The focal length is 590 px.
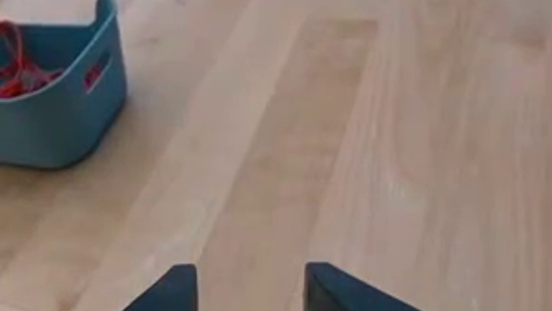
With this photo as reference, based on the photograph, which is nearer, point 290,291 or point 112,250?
point 290,291

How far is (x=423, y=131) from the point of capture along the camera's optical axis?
31.5 cm

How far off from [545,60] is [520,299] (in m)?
0.158

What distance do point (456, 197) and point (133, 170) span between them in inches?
6.42

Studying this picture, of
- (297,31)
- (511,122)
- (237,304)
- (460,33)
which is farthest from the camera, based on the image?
(297,31)

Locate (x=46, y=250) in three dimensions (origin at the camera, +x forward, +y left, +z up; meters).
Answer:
(0.280, 0.115, -0.047)

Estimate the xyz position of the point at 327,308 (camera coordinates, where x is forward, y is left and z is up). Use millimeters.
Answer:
(89, -7, -23)

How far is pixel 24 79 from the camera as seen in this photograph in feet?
1.235

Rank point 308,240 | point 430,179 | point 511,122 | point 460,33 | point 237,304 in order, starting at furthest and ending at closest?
1. point 460,33
2. point 511,122
3. point 430,179
4. point 308,240
5. point 237,304

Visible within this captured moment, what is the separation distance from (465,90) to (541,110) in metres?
0.038

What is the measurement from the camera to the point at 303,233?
0.899ft

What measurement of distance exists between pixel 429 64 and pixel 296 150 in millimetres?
98

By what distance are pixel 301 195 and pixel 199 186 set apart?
2.09 inches

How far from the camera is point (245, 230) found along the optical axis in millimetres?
279

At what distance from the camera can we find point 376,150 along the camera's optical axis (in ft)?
1.016

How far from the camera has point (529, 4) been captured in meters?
0.387

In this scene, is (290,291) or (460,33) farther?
(460,33)

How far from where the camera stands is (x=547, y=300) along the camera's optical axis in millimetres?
239

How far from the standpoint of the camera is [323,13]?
409mm

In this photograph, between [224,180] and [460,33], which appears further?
[460,33]

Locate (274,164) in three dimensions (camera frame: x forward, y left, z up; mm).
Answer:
(309, 2, -5)

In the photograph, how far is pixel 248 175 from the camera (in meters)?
0.306

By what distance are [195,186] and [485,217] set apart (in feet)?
0.449
